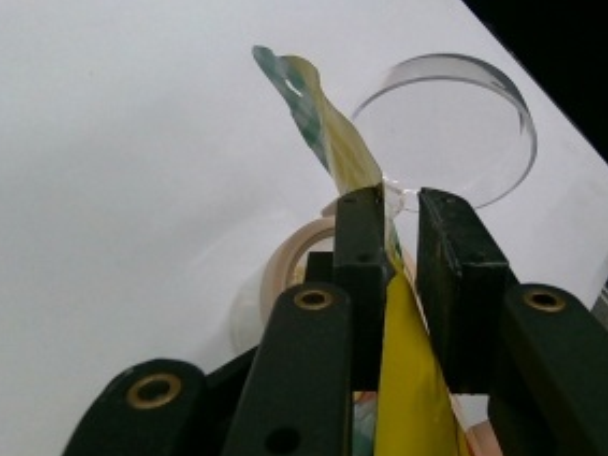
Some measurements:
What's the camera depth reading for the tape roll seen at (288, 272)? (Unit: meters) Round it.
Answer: About 0.21 metres.
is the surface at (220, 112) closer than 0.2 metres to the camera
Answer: No.
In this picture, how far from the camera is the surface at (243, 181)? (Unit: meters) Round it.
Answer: About 0.32 metres.
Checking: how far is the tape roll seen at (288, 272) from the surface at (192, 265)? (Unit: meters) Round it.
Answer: About 0.10 metres.
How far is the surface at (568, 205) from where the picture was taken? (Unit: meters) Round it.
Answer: About 0.41 metres.
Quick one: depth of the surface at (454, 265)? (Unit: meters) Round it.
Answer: About 0.08 metres.
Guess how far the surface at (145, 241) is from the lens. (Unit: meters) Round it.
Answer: About 0.29 metres.
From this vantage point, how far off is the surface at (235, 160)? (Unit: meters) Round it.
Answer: About 0.32 metres.
